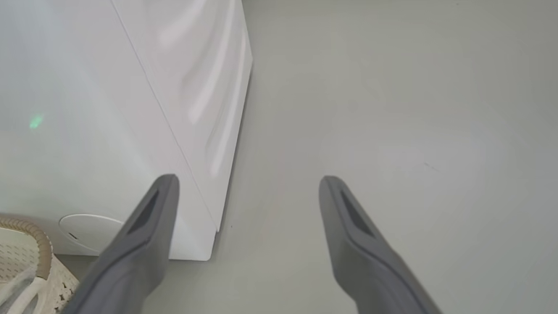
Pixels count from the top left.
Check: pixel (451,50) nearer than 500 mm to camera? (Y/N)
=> N.
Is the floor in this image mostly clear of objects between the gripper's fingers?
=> Yes, it is clear.
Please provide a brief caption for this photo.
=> Gripper above a plain grey floor
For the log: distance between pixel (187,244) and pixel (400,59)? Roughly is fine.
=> 507 mm or so.
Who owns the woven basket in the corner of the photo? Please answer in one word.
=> Unknown
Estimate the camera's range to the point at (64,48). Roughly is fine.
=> I'd estimate 200 mm.
